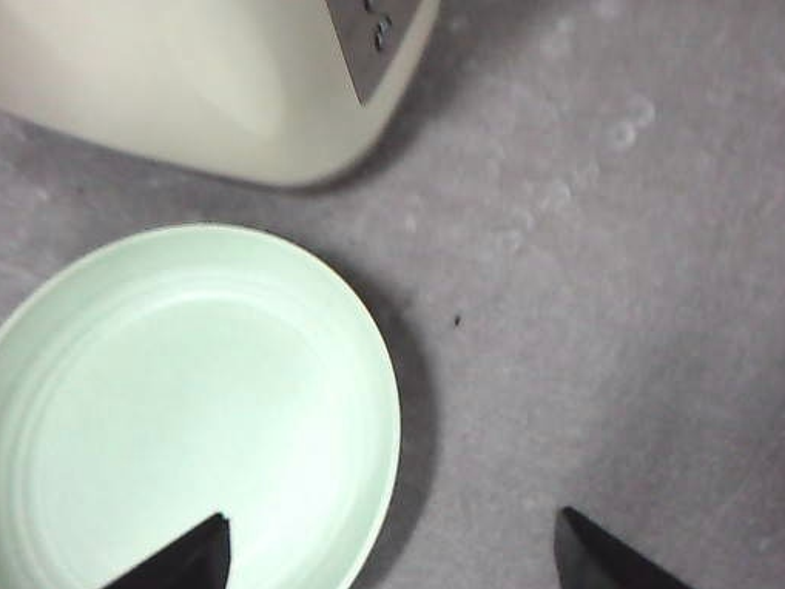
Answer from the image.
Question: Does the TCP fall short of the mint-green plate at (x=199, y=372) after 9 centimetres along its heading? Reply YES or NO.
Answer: YES.

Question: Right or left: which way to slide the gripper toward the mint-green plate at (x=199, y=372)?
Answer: Left.

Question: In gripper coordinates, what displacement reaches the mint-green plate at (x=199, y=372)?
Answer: Left by 8.9 centimetres / down by 4.7 centimetres / forward by 19.4 centimetres.

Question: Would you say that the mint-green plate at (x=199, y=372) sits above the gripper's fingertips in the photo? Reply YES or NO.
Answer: YES.

